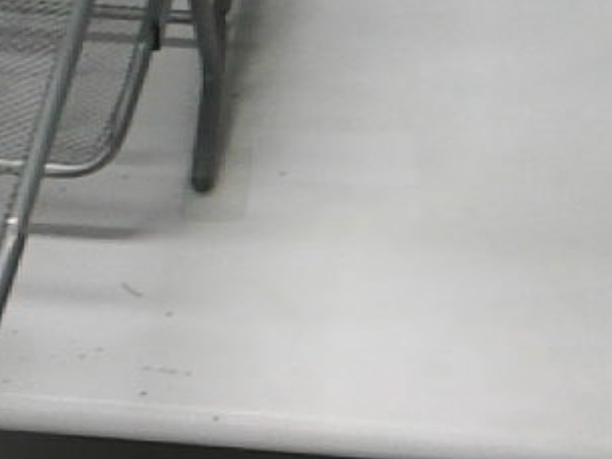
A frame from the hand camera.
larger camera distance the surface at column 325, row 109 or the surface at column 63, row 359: the surface at column 325, row 109
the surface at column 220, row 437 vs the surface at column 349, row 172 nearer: the surface at column 220, row 437
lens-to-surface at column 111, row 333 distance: 41.8cm
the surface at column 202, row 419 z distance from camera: 39.4cm
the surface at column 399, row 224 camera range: 43.7cm
